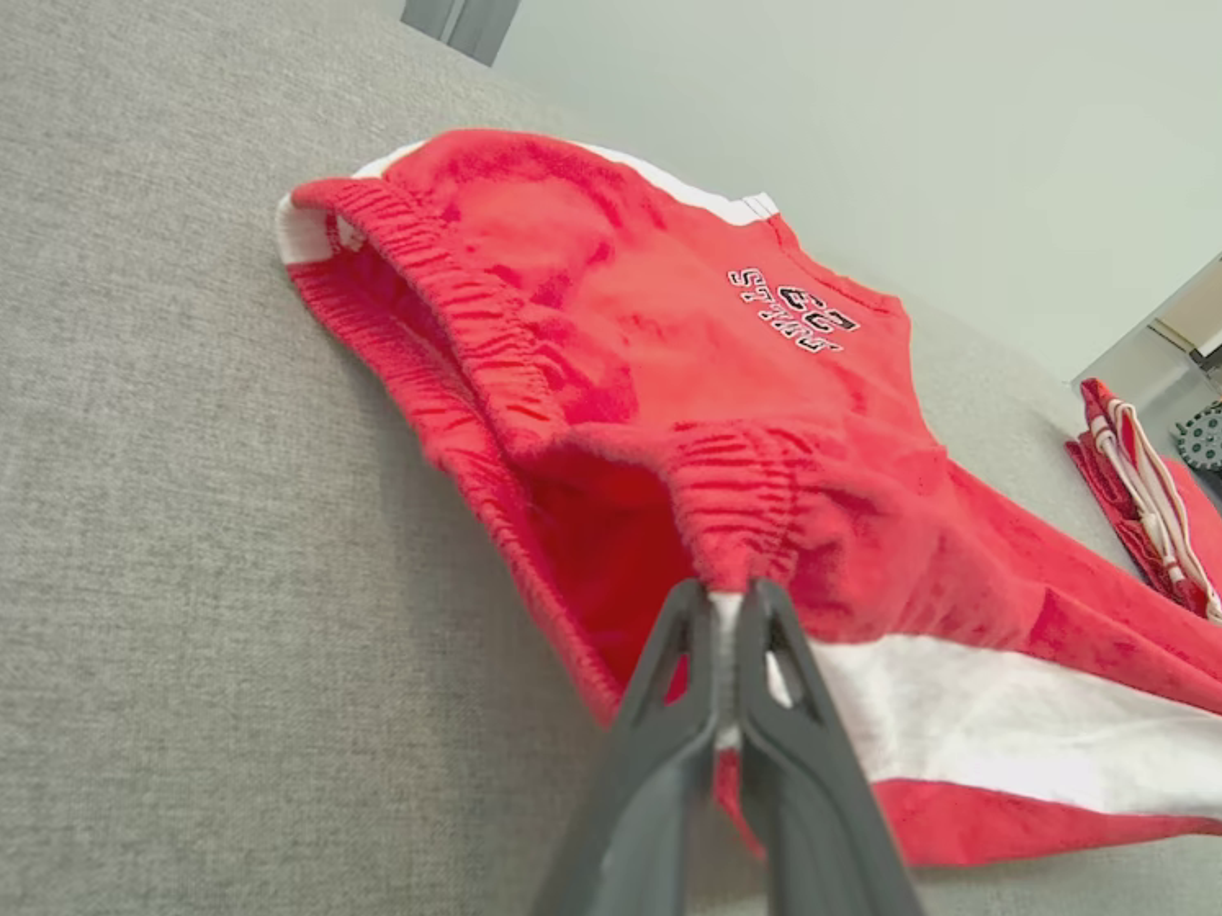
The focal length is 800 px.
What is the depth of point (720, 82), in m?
0.72
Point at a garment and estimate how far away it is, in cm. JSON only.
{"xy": [1001, 648], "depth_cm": 21.6}
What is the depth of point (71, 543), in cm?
14.4
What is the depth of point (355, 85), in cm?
28.4
